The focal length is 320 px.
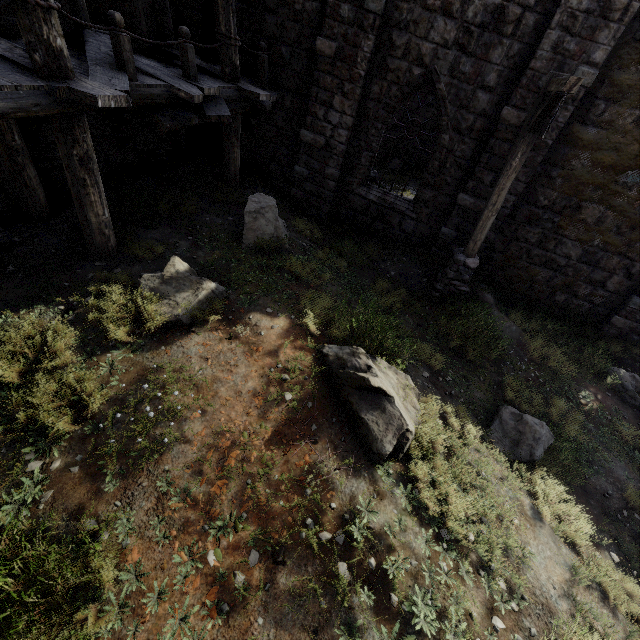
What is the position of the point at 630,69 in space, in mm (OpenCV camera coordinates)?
(6383, -5149, 6578)

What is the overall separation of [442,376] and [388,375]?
219 cm

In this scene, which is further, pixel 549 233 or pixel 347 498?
pixel 549 233

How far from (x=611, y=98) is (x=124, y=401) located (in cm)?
1086

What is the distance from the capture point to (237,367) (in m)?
4.57

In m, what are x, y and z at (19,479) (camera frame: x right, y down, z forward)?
(-3.09, 1.64, 3.29)

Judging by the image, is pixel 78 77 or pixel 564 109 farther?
pixel 564 109

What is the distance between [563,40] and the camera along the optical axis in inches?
254

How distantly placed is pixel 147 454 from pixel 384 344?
360 cm

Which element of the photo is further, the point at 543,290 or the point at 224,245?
the point at 543,290

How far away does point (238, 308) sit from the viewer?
17.8ft

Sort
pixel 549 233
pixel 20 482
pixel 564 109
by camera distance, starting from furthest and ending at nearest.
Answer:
pixel 549 233 > pixel 564 109 > pixel 20 482

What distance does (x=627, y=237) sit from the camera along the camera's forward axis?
319 inches

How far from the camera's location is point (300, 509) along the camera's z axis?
11.3 feet

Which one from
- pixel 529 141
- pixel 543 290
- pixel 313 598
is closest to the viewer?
pixel 313 598

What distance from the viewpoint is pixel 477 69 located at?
732 centimetres

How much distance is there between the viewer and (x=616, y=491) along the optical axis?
5633 mm

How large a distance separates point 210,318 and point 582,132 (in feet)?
30.0

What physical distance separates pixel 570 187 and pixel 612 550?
7.67 m

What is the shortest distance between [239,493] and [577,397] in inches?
306

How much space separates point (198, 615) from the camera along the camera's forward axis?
2793mm

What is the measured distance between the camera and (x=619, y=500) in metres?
5.53

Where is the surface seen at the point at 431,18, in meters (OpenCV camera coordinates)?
(2.48, -6.70, 7.11)
